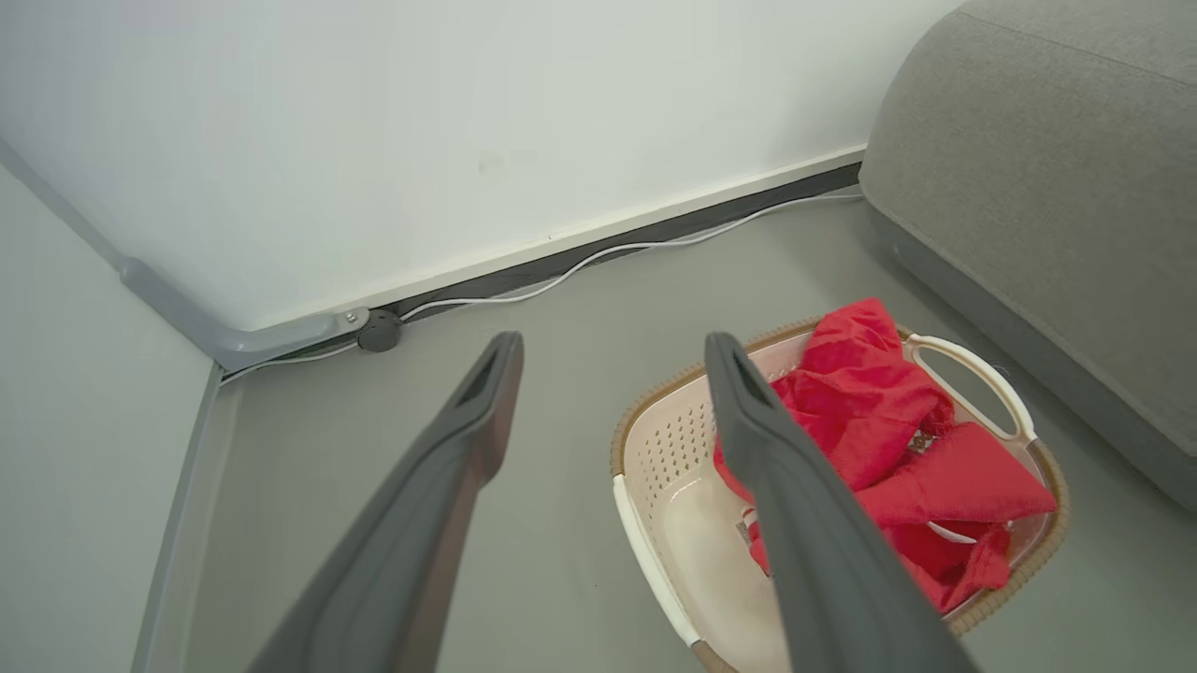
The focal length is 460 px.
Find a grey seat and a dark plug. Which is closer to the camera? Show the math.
Grey seat: at (1047, 206), depth ≈ 34.9 cm
Dark plug: at (379, 331), depth ≈ 58.5 cm
Comparison: 34.9 < 58.5
Closer: grey seat
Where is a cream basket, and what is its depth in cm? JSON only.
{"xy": [656, 448], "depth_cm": 37.2}
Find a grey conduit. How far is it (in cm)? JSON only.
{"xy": [235, 341], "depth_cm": 53.6}
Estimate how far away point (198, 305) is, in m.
0.520
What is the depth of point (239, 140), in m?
0.429
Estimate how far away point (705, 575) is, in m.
0.387
